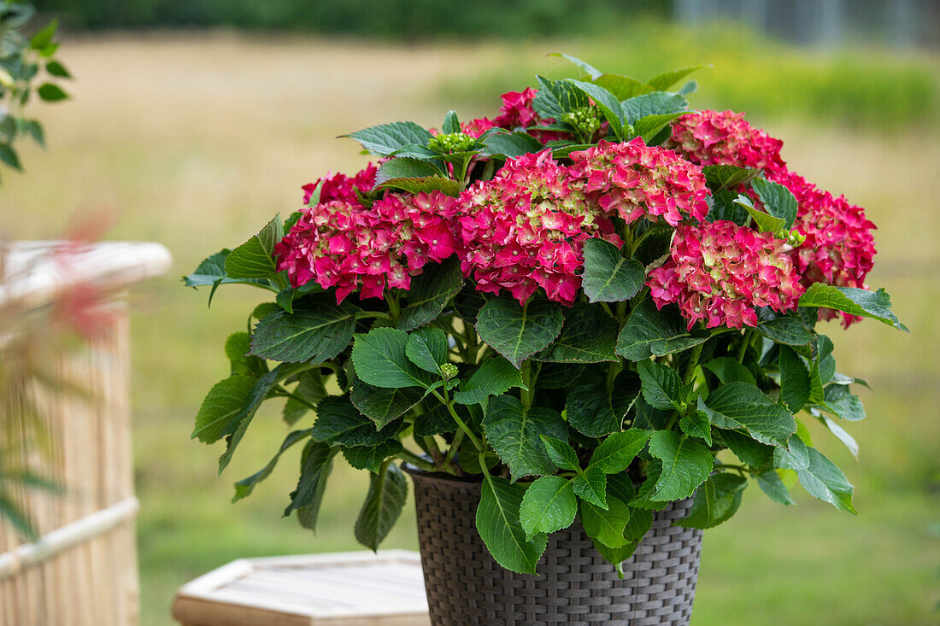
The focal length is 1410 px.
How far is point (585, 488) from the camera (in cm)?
124.1
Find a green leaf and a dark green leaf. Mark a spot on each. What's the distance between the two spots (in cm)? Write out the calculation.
Green leaf: at (304, 334), depth ≈ 130.4 cm
Dark green leaf: at (853, 301), depth ≈ 125.1 cm
Offset across the image ≈ 49.5 cm
Depth offset = 130.4 - 125.1 = 5.3 cm
Total distance = √(offset across the image² + depth offset²) = √(49.5² + 5.3²) = 49.8 cm
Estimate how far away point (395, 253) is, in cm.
127.1
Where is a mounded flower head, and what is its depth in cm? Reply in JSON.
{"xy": [368, 242], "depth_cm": 126.7}
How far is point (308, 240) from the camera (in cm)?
129.6
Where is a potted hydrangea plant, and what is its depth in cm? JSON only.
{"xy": [552, 344], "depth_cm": 126.9}
